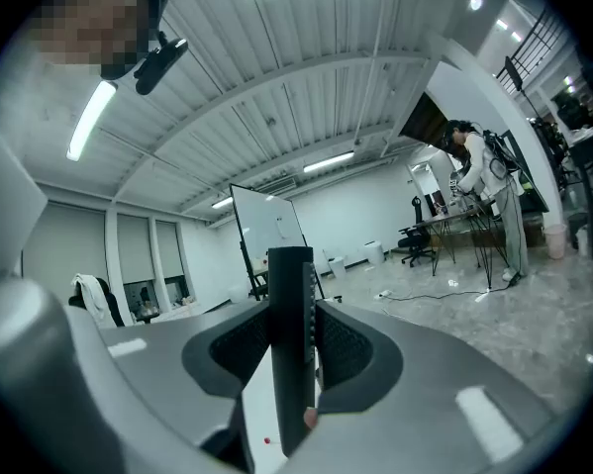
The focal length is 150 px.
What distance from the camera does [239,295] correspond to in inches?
157.12

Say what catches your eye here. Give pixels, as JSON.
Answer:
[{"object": "black handle", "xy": [291, 348]}]

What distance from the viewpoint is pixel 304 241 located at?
2282mm

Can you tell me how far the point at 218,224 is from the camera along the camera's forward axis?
442.1 centimetres

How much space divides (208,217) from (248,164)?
2.45m

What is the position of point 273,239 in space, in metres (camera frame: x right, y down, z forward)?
(-0.247, 0.033, 1.615)

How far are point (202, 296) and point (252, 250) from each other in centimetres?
338.3

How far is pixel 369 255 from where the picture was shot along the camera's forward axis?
3.55 meters

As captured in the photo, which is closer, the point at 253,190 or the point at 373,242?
the point at 253,190

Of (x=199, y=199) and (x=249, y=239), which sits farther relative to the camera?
(x=199, y=199)

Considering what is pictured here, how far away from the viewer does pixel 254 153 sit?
8.525 ft

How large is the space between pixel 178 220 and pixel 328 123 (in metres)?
4.26

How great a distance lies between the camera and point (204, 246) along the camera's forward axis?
4.10m

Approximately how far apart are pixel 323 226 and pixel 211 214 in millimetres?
3484

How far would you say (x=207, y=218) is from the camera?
13.898 ft

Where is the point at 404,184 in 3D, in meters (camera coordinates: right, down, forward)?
(3.203, -1.525, 3.761)

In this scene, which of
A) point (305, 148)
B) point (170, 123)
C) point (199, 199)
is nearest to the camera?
point (170, 123)

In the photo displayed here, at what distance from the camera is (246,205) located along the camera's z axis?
1401mm
